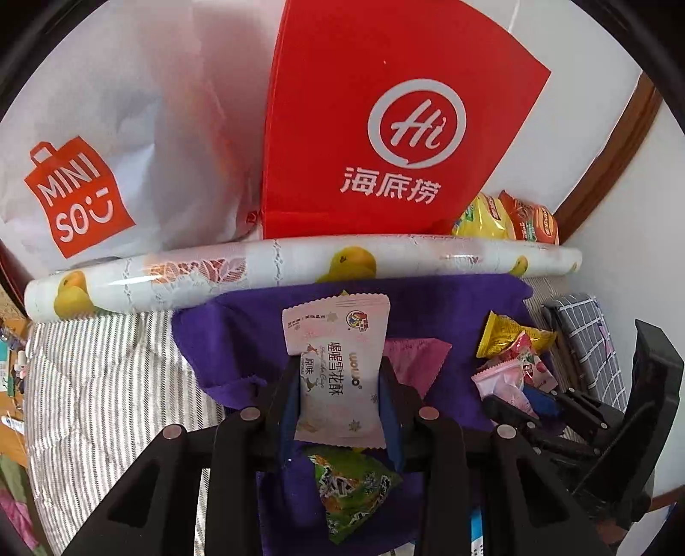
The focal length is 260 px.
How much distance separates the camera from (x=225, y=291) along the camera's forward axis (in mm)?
183

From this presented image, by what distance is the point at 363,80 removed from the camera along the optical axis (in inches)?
5.07

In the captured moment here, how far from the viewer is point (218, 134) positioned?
0.163 metres

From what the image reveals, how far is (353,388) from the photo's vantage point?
0.109 meters

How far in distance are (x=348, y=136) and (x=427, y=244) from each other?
12.2 cm

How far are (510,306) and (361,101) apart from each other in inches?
10.78

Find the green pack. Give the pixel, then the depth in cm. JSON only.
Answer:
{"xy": [347, 492], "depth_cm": 11.8}

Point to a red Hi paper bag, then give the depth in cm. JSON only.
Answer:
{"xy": [385, 128], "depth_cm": 16.6}

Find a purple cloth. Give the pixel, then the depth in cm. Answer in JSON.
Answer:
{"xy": [450, 304], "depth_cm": 26.0}

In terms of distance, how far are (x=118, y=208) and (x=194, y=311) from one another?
0.102 metres

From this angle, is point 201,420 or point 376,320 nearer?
point 376,320

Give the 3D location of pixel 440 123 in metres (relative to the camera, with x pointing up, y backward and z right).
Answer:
(0.137, -0.163, 0.081)

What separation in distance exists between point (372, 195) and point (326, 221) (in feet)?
0.168

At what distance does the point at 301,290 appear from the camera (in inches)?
8.02

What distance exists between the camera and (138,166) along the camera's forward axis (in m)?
0.113

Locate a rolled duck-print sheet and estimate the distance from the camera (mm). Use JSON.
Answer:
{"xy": [300, 270], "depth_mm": 197}

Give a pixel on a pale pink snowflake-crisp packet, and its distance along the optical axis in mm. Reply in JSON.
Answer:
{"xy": [338, 368], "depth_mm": 110}

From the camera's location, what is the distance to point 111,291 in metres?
0.149

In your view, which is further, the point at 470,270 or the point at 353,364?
the point at 470,270

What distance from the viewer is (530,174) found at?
1.207 ft

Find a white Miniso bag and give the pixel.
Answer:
[107, 141]

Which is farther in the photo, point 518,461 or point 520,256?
point 520,256

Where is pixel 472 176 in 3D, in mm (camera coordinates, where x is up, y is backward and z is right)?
(121, -220, 136)
